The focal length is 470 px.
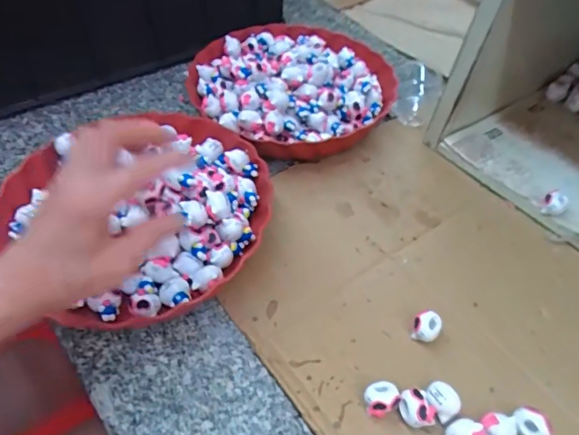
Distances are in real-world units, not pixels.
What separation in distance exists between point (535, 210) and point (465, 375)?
20.0 cm

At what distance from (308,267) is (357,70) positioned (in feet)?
0.876

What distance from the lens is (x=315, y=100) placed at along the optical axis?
1.712 feet

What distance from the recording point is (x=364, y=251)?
45.4cm

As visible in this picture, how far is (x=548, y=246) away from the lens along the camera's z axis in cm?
46.0

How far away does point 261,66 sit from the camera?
523mm

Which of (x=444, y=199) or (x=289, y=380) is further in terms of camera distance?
(x=444, y=199)

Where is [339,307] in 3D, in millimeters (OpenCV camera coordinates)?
(43, 78, 407)

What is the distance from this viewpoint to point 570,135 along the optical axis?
57.0 centimetres

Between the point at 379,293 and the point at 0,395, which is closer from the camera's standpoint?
the point at 379,293

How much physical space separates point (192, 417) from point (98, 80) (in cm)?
43.8

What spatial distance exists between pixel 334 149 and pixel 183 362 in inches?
10.42

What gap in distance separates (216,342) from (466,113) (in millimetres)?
364

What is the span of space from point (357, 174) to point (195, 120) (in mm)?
183

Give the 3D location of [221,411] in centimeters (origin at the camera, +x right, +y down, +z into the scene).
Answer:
(-5.2, 14.8, 35.7)

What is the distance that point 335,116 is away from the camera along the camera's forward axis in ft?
1.760

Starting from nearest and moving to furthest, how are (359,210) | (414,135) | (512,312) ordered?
(512,312)
(359,210)
(414,135)

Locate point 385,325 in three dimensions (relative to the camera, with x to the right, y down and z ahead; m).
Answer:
(0.081, 0.092, 0.396)

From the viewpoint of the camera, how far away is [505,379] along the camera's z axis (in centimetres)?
37.5

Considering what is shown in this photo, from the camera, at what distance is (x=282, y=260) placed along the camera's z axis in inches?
17.31

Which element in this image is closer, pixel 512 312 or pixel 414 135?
pixel 512 312

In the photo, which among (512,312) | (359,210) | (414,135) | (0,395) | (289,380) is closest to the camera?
(289,380)

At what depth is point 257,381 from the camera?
37.1 cm
